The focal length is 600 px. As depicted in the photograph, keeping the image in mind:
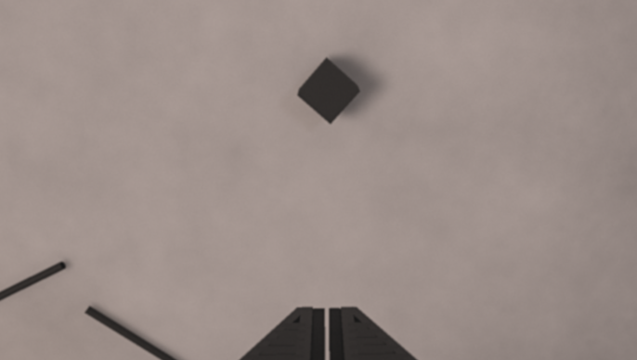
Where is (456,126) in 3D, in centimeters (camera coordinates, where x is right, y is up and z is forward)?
(8.1, 3.1, 35.4)

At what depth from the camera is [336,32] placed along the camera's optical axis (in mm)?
339

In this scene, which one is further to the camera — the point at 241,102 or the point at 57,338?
the point at 57,338

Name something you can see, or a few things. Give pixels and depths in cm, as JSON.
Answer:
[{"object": "block", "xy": [328, 91], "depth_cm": 32.4}]

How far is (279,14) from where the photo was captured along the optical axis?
337mm

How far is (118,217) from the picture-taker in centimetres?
37.2

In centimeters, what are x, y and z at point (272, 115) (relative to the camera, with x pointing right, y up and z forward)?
(-2.7, 3.8, 35.3)

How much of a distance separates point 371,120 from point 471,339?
0.16 metres

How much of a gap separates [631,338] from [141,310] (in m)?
0.32

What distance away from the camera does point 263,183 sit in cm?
36.5

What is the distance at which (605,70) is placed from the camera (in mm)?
345

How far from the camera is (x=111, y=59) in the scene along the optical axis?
13.56 inches

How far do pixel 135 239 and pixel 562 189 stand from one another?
0.27 meters

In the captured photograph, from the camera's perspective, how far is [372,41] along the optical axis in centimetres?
34.1

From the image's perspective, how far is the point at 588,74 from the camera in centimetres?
34.5

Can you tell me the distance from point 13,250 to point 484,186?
297mm
